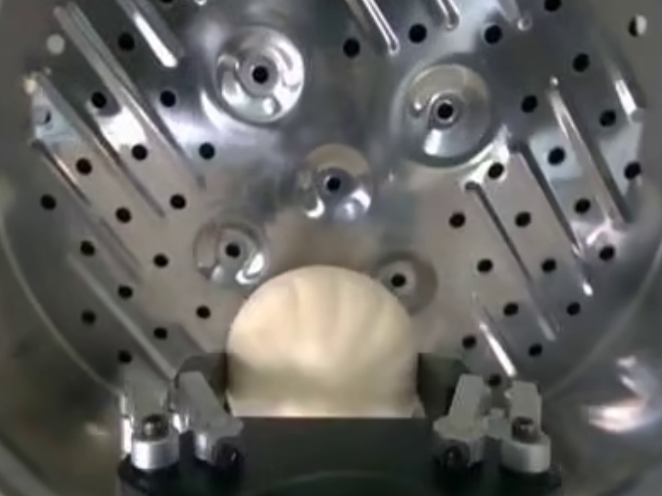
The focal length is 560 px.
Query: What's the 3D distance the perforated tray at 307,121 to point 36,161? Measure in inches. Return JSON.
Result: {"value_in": 4.3}
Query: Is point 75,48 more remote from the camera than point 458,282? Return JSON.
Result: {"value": false}
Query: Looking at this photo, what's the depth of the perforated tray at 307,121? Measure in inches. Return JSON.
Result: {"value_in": 8.4}
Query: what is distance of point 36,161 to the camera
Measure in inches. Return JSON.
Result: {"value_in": 8.5}
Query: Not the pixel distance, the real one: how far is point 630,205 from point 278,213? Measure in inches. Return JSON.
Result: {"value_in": 5.6}
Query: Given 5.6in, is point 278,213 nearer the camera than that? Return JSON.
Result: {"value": false}
